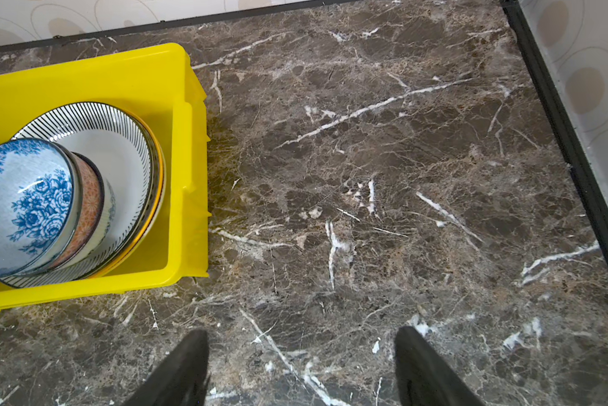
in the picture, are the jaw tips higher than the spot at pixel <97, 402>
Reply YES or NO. YES.
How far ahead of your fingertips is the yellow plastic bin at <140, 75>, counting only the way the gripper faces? Roughly 29.5 cm ahead of the tips.
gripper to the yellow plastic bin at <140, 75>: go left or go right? I'm going with left.
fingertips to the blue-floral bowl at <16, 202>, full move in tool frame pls It's 28.5 cm left, 6.0 cm down and 18.9 cm forward.
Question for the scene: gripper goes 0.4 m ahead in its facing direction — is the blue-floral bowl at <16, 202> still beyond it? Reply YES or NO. NO
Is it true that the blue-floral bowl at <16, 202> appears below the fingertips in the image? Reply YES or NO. NO.
